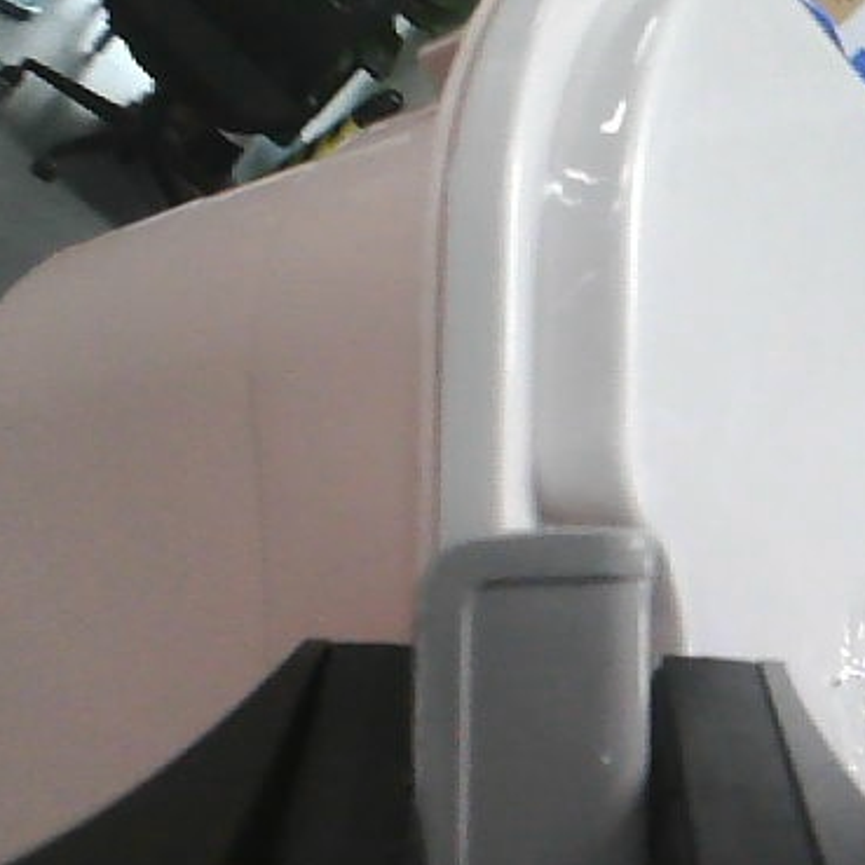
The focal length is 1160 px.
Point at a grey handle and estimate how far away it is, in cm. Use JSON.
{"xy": [533, 683], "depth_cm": 9.9}
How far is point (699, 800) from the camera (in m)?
0.087
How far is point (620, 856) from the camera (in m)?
0.093
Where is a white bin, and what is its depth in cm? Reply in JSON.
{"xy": [193, 493], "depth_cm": 30.8}
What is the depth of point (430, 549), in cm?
24.9
